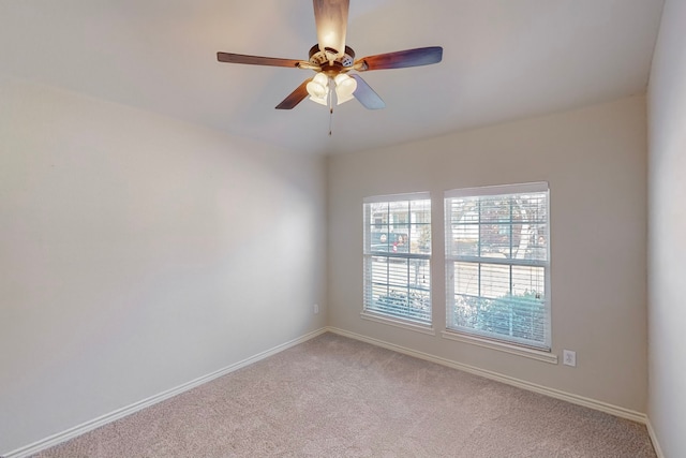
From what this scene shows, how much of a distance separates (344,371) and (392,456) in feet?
3.61

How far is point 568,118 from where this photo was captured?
7.97 feet

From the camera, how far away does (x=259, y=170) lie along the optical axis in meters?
3.25

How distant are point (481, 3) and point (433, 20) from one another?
26cm

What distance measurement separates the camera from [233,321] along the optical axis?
3.01 m

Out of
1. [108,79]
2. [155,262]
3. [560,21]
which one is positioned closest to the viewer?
[560,21]

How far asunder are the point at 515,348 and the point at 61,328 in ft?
11.5

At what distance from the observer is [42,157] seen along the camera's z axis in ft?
6.40

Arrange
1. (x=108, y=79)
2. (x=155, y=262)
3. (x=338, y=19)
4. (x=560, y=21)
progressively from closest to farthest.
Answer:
(x=338, y=19) < (x=560, y=21) < (x=108, y=79) < (x=155, y=262)

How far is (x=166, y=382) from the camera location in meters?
2.53

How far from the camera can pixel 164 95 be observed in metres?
2.30

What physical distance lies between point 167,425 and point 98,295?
1.05 metres

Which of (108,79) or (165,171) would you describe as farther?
(165,171)

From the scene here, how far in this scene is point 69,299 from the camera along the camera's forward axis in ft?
6.73

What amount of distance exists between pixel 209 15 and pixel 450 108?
1.91m

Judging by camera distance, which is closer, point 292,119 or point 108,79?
point 108,79

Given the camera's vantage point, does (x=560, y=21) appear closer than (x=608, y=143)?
Yes

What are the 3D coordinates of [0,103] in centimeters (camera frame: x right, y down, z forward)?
(-204, -75, 180)

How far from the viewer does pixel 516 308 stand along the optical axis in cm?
272

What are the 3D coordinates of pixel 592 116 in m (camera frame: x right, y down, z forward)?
(1.92, -0.87, 2.33)

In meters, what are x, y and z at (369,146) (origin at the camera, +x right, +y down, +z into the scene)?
(0.31, -0.96, 3.53)

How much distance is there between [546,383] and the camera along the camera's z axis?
2537 mm

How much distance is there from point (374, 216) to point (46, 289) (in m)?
2.94
